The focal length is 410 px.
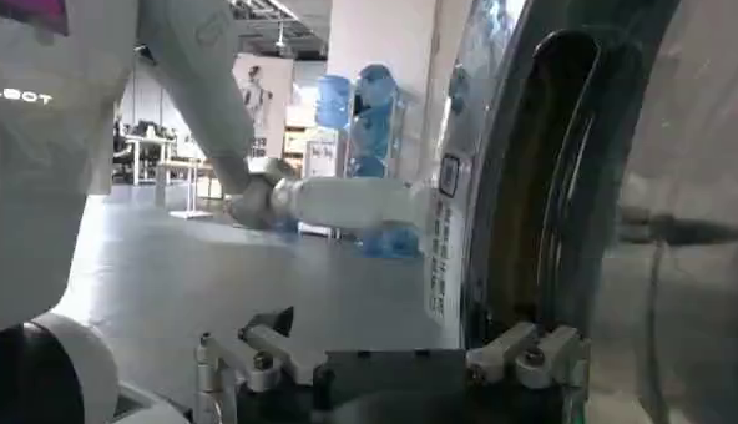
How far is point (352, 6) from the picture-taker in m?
3.812

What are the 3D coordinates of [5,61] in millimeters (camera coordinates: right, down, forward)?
(-228, -94, 256)

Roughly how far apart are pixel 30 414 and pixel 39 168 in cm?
20.8

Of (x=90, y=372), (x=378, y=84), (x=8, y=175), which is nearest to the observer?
(x=8, y=175)

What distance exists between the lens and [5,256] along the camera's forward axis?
298 mm

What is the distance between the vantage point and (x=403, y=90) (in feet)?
12.049

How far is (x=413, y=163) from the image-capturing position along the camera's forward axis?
11.954ft

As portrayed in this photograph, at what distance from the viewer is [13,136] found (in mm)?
270

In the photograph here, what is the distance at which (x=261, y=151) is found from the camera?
3.618m

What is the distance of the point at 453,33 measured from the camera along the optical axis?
356.7 centimetres

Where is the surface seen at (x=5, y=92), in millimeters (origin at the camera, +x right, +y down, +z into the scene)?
(-231, -75, 259)

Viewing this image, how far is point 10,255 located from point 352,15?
13.026 ft

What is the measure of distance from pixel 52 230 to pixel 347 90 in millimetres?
3352

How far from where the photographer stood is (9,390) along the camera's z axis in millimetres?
328

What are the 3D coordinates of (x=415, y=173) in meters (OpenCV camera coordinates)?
(0.407, -0.331, 3.631)

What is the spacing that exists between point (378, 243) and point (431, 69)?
1.663 meters

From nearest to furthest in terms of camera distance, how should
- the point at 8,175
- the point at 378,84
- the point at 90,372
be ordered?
the point at 8,175 → the point at 90,372 → the point at 378,84

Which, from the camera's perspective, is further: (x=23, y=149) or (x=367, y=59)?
(x=367, y=59)

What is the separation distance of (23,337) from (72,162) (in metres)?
0.166

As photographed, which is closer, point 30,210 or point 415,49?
point 30,210

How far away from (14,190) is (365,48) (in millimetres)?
3813

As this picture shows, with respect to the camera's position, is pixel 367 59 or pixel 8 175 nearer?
pixel 8 175

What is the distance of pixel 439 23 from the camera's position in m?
3.593
